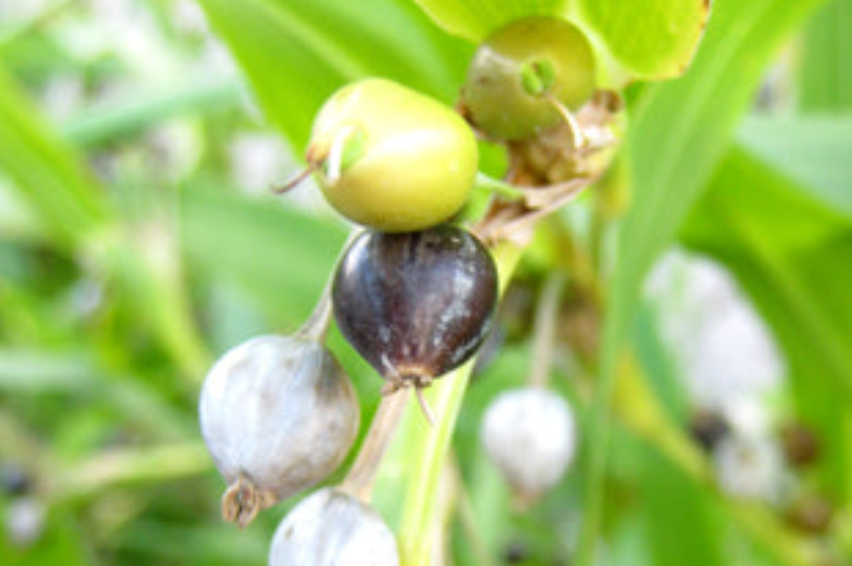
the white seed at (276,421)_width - 0.9 cm
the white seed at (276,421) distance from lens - 10.3 cm
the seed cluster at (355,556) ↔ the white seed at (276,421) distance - 0.9 cm
